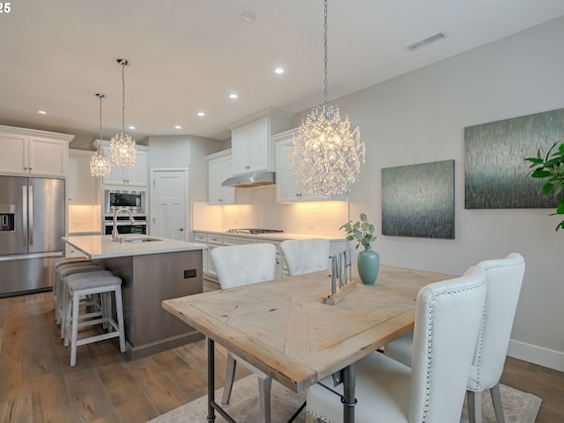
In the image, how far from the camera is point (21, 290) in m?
4.68

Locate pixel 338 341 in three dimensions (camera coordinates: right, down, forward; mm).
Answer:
(206, 472, 1119)

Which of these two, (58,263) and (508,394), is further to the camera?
(58,263)

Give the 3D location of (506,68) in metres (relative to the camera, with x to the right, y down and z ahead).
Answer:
(1.95, -1.24, 2.67)

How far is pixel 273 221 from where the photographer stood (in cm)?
516

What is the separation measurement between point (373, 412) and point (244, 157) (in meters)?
4.26

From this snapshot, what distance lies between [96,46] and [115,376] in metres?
2.82

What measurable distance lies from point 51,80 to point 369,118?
3.68m

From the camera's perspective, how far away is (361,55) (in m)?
2.97

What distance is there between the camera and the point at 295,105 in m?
4.36

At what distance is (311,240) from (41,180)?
15.3ft

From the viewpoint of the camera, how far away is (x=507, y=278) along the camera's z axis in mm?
1444

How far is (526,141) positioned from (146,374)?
3605 mm

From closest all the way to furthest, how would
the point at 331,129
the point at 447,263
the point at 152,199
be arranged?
1. the point at 331,129
2. the point at 447,263
3. the point at 152,199

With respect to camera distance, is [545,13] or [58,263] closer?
[545,13]

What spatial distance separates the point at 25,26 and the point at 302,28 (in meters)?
2.23

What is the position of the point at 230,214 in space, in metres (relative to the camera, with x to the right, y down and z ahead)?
(-1.04, 0.06, 6.21)

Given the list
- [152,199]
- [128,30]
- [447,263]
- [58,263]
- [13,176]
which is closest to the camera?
[128,30]

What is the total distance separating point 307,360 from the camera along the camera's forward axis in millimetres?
975

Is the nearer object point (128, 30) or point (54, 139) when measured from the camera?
point (128, 30)

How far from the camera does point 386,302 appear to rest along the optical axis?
1591 mm

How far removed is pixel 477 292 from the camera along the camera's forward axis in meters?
1.08

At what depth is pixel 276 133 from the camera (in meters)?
4.57
